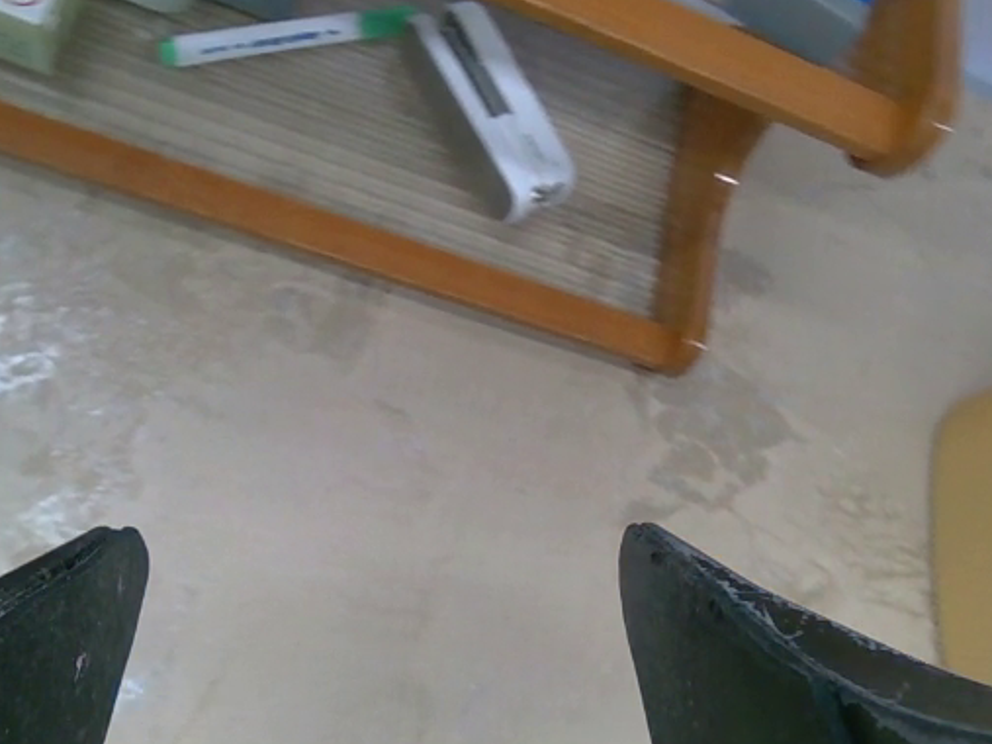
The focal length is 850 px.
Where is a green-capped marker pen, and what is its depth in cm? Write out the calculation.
Pixel: (349, 26)
Opposite edges: (159, 54), (407, 19)
Apparent size = √((407 − 159)² + (54 − 19)²) = 250 px
True size ≈ 11.7 cm
Depth = focal length × true size / apparent size = 850 × 11.7 / 250 = 39.8 cm
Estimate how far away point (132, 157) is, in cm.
35.2
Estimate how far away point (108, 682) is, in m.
0.13
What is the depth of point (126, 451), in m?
0.35
